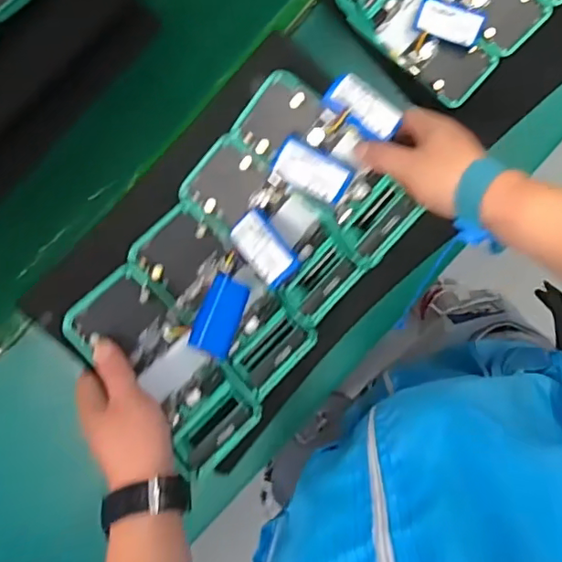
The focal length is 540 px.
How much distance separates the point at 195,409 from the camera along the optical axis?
49.4 cm

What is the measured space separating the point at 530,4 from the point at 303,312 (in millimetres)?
394

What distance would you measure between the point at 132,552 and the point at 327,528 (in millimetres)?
179

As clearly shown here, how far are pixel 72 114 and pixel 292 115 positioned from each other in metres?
0.265

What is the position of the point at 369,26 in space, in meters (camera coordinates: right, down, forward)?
(0.090, -0.260, 0.505)

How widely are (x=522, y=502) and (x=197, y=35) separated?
0.500m

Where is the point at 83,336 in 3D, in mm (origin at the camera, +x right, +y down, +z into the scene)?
(-165, 40, 484)

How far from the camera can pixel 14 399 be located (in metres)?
0.700

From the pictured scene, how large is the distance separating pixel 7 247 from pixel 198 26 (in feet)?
1.035

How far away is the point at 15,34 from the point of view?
1.654ft

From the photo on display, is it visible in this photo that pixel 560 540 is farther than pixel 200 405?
No

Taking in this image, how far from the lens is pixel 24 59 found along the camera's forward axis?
1.717 ft

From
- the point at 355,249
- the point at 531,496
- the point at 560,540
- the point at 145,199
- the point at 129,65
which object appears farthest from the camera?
the point at 129,65

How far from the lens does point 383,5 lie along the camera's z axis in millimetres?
493

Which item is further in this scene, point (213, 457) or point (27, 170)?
point (27, 170)

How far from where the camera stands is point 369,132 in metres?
0.432

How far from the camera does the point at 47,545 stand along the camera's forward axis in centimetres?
74.5

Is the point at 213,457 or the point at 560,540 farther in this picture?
the point at 213,457

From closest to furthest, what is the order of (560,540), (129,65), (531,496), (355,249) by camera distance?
(560,540) < (531,496) < (355,249) < (129,65)

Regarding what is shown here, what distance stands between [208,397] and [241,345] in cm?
4.9

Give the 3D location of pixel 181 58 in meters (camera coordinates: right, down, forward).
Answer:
(-0.108, -0.242, 0.554)

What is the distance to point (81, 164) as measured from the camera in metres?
0.596

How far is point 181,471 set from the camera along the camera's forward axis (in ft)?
1.569
